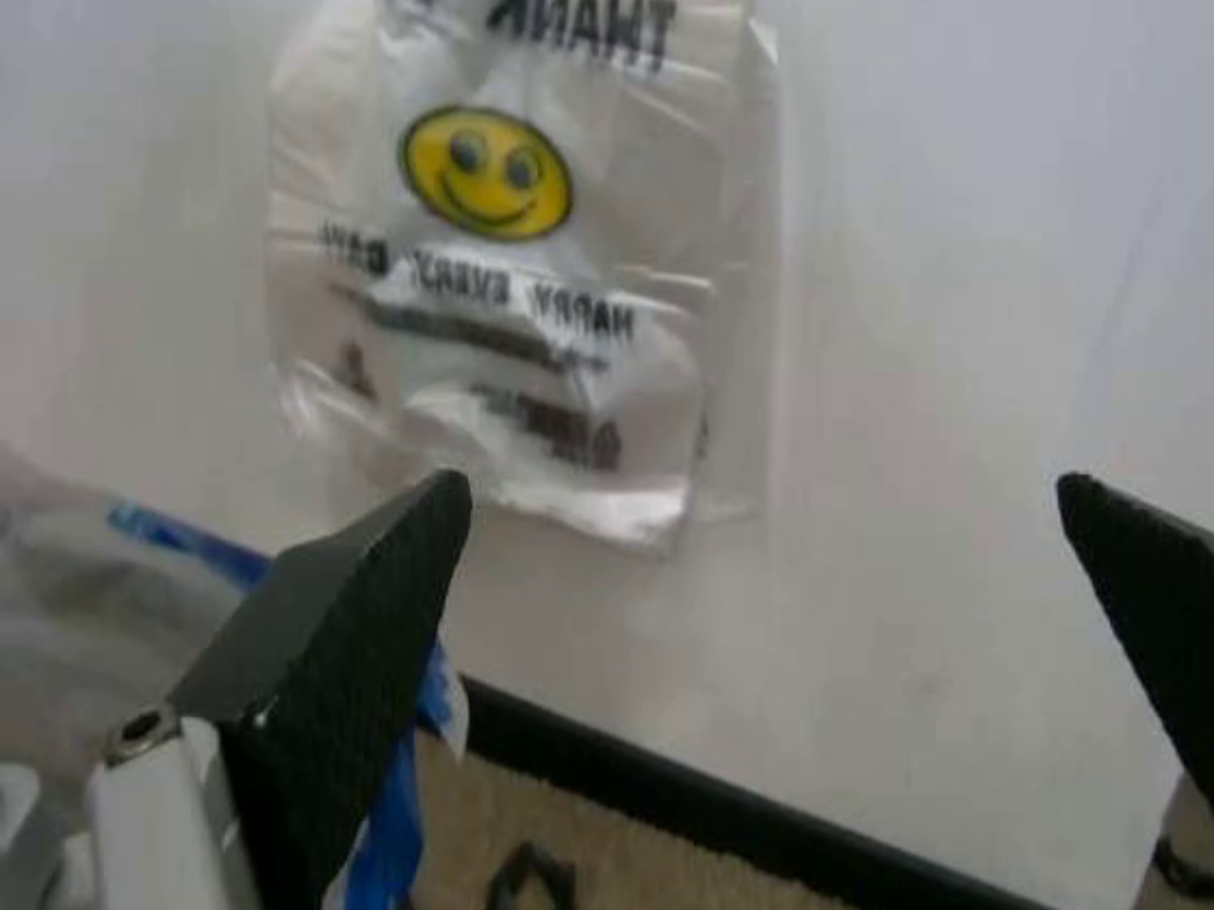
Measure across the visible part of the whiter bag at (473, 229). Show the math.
Physical size ≈ 31.5 cm
Endpoints: (273, 209), (726, 255)
Apparent size = sqrt((726 - 273)^2 + (255 - 209)^2) = 455 px
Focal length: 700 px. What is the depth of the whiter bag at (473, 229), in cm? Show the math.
Distance = focal length * physical size / apparent size = 700 * 31.5 / 455 = 48.5 cm
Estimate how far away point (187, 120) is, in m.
0.545
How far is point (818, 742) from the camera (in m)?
0.530
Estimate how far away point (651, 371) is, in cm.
48.1
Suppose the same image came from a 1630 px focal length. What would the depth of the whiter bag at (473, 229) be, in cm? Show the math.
Distance = focal length * physical size / apparent size = 1630 * 31.5 / 455 = 112.8 cm
